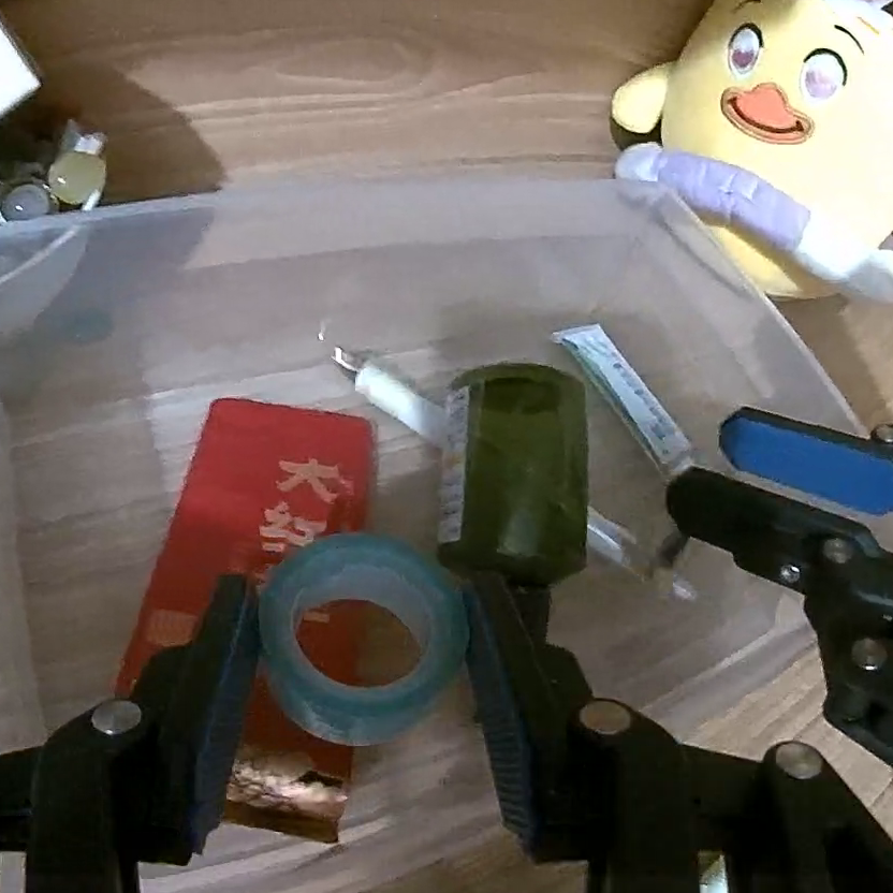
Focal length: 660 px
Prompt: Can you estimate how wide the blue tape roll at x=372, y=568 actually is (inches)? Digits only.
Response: 1.5

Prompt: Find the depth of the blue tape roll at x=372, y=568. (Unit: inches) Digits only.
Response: 4.8

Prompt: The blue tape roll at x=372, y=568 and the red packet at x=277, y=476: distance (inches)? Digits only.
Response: 3.1

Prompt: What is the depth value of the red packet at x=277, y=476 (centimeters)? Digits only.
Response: 19.6

